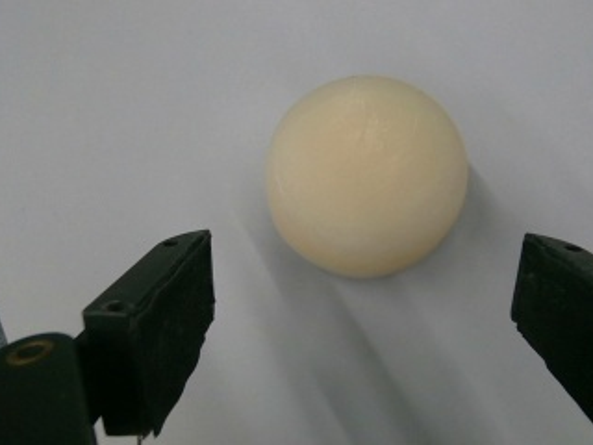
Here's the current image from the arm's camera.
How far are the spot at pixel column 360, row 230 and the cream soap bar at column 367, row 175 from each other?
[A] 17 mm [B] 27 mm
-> A
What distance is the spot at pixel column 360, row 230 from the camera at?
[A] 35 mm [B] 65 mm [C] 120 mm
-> C
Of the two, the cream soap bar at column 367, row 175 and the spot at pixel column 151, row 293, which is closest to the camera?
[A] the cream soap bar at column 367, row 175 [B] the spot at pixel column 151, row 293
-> B
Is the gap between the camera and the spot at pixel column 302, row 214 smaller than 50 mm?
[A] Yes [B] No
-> B
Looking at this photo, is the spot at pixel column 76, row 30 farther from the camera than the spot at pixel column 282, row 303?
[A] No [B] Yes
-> B
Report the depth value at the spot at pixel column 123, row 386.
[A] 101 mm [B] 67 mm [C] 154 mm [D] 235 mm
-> B
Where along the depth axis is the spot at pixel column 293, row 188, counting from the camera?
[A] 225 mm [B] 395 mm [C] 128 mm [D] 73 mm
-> C
